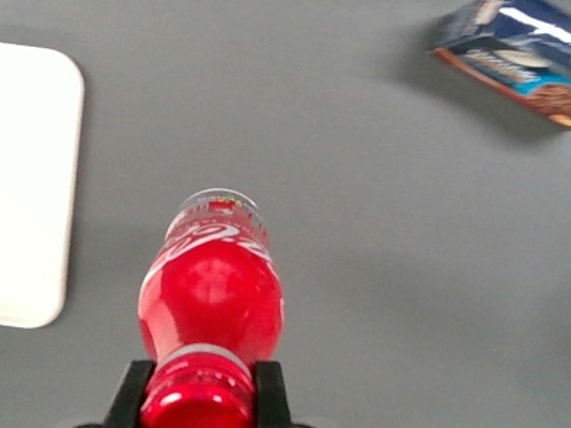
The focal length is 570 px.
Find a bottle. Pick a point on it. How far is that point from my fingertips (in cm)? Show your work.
Where the fingertips would meet: at (198, 392), depth ≈ 15.5 cm
Bottle: at (212, 307), depth ≈ 17.0 cm
Forward = object depth - fingertip depth = 17.0 - 15.5 = 1.5 cm
Right of the fingertips ≈ 0.3 cm
Down from the fingertips ≈ -2.1 cm
Straight-line distance = √(forward² + right² + down²) = √(1.5² + 0.3² + (-2.1)²) = 2.6 cm
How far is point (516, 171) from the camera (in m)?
0.532
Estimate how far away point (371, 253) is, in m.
0.543
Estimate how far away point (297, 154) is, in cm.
53.0
